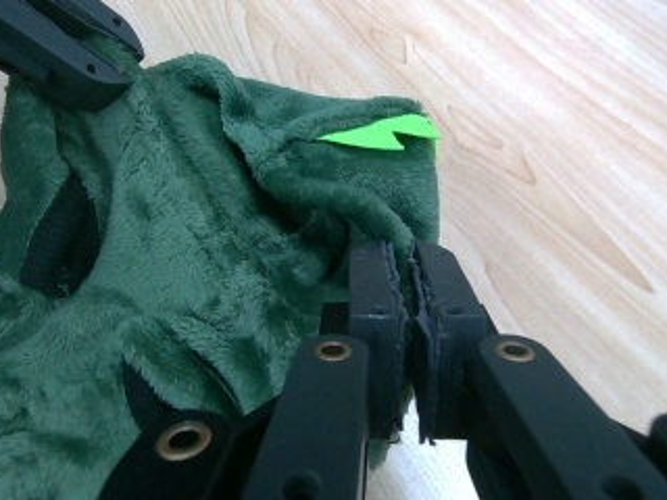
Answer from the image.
the spot at pixel <180, 53> depth from viewpoint:
0.256 m.
further back: the spot at pixel <524, 357> or the spot at pixel <492, 153>:
The spot at pixel <492, 153>.
the spot at pixel <246, 396> z-depth:
0.097 m.
lens-to-spot at pixel <580, 98> distance:
0.238 m.
viewer distance to the spot at pixel <445, 342>:
0.075 m.
depth to the spot at pixel <96, 205>:
0.143 m.
